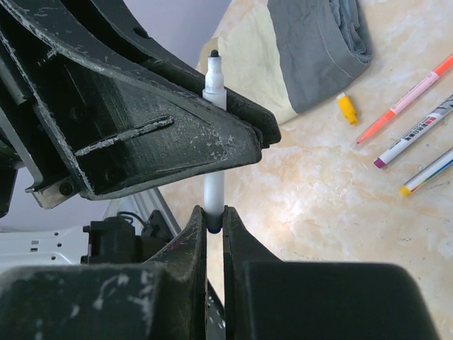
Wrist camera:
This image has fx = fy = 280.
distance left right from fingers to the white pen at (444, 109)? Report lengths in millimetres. 203 millimetres to the right
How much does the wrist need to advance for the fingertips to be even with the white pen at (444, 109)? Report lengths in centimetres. 12.4 centimetres
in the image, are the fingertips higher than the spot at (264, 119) no
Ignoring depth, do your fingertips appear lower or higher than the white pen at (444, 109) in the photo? lower
